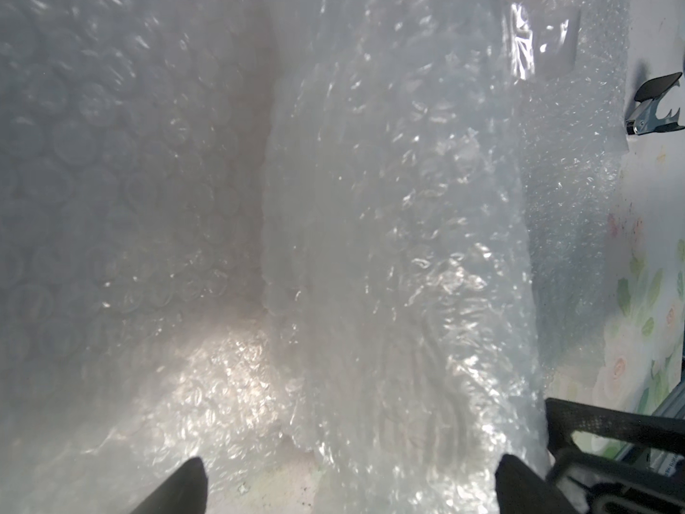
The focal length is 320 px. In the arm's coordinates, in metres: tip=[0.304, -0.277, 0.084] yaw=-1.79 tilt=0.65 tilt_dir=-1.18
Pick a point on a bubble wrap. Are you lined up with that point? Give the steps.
Bubble wrap: pixel (89, 85)
Spot straight below the gripper: (278, 372)
Offset right in the image ≈ -0.062 m
Offset up in the image ≈ 0.107 m
Image right, in the arm's axes = (cos(yaw), sin(yaw)) = (cos(-1.79), sin(-1.79)) = (-0.217, -0.976)
Image up, in the arm's axes = (-sin(yaw), cos(yaw)) = (0.976, -0.217)
Move = offset right * image right + offset up * image up = -0.062 * (-0.217, -0.976) + 0.107 * (0.976, -0.217) = (0.118, 0.037) m
Target = tip + move = (0.304, -0.277) + (0.118, 0.037) = (0.422, -0.240) m
Length of the move = sqrt(0.118^2 + 0.037^2) = 0.124 m
Lined up (within 0.02 m)? 0.124 >= 0.02, so no
